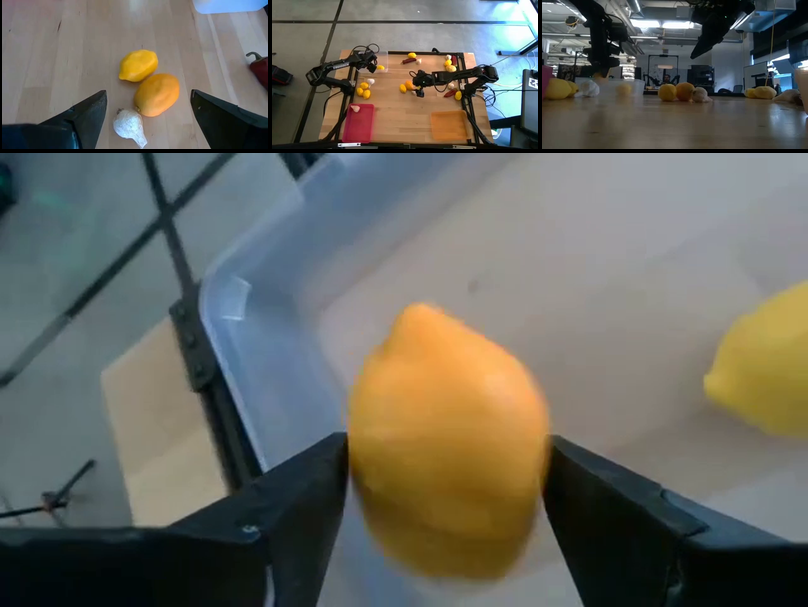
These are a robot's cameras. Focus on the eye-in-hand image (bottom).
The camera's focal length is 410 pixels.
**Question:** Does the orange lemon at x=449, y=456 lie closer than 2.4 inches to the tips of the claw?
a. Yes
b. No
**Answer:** a.

